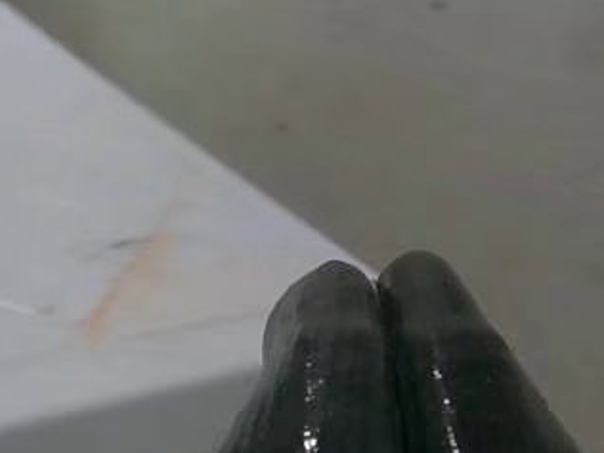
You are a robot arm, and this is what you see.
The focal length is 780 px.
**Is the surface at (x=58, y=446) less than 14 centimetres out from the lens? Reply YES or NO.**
NO

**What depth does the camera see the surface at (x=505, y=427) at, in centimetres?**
6.4 centimetres

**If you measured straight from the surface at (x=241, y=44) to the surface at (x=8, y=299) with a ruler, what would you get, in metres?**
0.610 metres

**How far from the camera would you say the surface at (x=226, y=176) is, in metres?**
0.526 metres

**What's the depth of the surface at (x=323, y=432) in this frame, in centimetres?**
6.3 centimetres

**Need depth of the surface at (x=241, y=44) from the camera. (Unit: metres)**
0.907 metres

